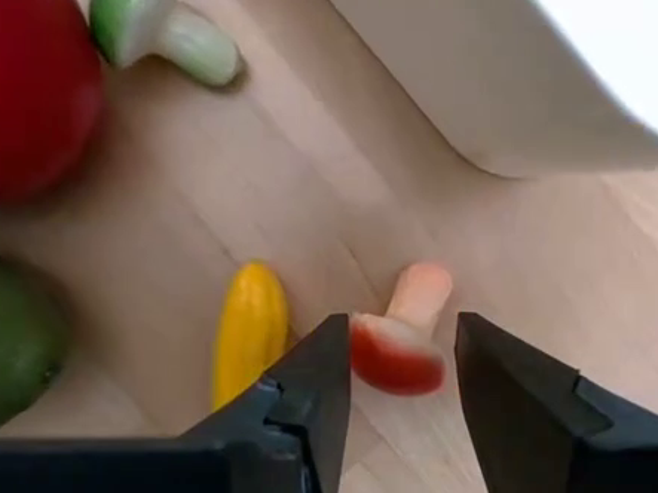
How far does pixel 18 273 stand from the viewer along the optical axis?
0.384ft

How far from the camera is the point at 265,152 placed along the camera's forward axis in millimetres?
140

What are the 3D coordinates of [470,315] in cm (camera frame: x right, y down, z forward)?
(3.0, 1.5, 10.2)

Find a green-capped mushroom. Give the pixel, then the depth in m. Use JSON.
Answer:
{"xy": [158, 28], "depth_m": 0.119}

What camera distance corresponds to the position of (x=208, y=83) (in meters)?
0.140

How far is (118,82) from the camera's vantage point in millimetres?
141

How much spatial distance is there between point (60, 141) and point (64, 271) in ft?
0.148

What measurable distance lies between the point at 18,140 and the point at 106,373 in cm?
6.9

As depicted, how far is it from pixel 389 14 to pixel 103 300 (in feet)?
0.353

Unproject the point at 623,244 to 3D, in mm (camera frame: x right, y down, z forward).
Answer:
(86, -1, 136)

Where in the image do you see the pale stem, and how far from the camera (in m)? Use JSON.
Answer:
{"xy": [421, 288], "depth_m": 0.129}

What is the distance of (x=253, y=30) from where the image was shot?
0.461ft

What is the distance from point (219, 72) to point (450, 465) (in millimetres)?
128

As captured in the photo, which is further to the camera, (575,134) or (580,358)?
(580,358)

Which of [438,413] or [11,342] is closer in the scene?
[11,342]

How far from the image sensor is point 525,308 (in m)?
0.137

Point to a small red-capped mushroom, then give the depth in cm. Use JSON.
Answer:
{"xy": [400, 342], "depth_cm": 11.3}

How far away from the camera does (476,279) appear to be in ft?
0.451

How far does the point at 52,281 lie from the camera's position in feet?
0.464
